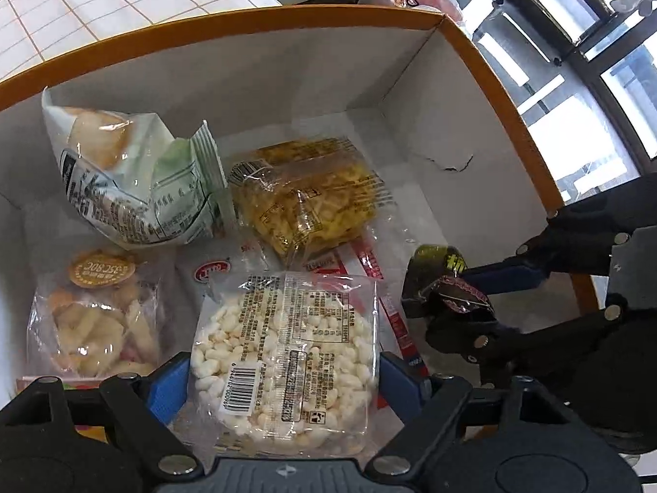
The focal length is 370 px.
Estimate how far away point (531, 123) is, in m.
1.410
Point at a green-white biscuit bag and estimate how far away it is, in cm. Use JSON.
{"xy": [133, 185], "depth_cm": 14.7}
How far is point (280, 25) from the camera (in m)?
0.159
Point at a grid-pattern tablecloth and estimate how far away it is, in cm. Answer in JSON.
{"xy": [40, 24], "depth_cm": 23.5}
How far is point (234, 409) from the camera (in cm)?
12.1
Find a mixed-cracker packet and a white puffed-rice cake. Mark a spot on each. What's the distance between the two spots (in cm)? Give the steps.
Mixed-cracker packet: pixel (98, 317), depth ≈ 13.7 cm
White puffed-rice cake: pixel (284, 361), depth ≈ 13.1 cm
Gap in the image plane ≈ 7.9 cm
Depth gap = 13.7 − 13.1 = 0.6 cm
Straight-line distance = √(gap in the image plane² + depth gap²) = √(7.9² + 0.6²) = 7.9 cm
